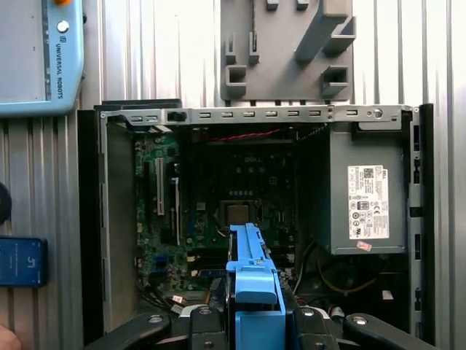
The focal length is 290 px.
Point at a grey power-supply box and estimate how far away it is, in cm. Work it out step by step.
Location: (364, 189)
Opposite edges: (359, 253), (363, 138)
Span in the image = √((363 − 359)² + (253 − 138)²) = 115 px
Actual span ≈ 12.1 cm
Depth = focal length × actual span ÷ span in the image = 290 × 12.1 ÷ 115 = 30.5 cm
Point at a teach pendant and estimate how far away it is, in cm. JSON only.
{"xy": [36, 59], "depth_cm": 42.4}
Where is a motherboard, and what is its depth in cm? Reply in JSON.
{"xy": [233, 211], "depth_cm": 43.7}
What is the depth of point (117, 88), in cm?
45.4
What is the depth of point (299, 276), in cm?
44.0
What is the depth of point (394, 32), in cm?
45.4
